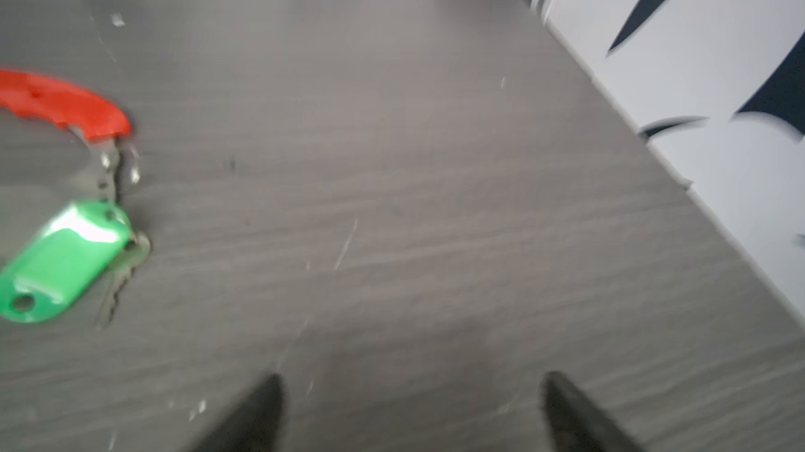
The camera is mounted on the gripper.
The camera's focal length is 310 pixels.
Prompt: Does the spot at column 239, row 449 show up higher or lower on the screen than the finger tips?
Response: The spot at column 239, row 449 is lower in the photo.

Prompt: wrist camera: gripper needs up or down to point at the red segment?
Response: Camera frame says up.

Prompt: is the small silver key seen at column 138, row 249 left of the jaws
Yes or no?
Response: yes

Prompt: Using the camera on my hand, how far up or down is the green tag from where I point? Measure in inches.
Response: 0.9 inches up in the wrist view.

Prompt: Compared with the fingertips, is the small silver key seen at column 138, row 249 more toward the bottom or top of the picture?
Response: The small silver key seen at column 138, row 249 is nearer the top of the picture than the fingertips.

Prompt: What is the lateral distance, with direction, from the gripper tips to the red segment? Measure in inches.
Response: Roughly 7.8 inches left for the red segment.

